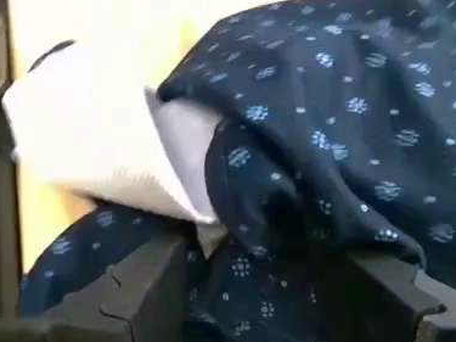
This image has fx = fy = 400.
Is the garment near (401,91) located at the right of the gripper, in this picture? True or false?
true
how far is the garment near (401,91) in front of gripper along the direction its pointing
About 0.009 meters.
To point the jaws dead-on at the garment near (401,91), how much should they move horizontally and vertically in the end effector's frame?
0.039 meters right / 0.039 meters up.
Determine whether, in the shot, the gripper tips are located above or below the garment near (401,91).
Below.
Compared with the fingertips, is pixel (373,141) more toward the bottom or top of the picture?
Top.
